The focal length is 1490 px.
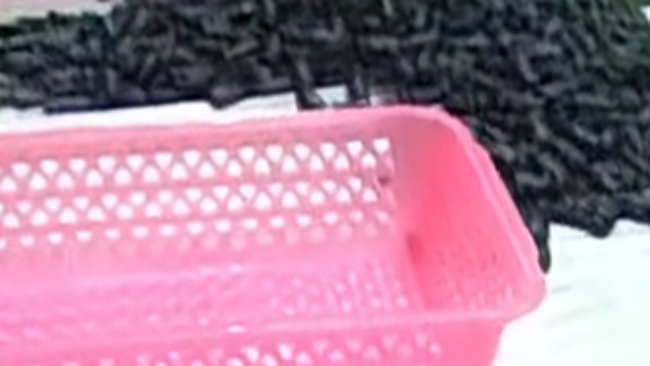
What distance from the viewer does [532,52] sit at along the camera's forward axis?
3.319ft

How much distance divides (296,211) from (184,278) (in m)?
0.07

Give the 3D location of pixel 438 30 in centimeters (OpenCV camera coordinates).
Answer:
(7.9, -10.6, 102.9)

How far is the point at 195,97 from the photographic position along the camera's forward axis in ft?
3.35

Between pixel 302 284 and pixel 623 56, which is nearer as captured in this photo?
pixel 302 284

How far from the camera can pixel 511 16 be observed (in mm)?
1054

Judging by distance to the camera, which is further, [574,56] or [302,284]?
[574,56]

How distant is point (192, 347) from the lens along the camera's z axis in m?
0.64

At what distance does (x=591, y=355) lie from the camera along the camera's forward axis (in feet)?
2.38

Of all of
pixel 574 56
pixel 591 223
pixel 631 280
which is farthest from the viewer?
pixel 574 56

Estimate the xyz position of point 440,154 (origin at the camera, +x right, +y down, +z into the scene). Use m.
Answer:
(0.062, -0.015, 0.804)

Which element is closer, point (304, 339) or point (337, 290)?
point (304, 339)

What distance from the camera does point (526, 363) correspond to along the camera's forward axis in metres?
0.73

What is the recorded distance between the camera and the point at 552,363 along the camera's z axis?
0.73 meters

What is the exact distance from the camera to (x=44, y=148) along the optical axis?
2.592 feet

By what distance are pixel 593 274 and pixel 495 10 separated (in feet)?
0.99

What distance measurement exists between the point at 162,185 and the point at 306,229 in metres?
0.08

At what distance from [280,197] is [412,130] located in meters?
0.08

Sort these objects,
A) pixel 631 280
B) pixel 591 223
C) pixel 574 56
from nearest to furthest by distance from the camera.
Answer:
pixel 631 280
pixel 591 223
pixel 574 56

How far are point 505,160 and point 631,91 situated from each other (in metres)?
0.12

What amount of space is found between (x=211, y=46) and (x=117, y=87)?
0.08 metres

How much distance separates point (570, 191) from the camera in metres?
0.89

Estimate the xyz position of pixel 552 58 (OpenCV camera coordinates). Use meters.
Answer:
(0.155, -0.085, 1.008)
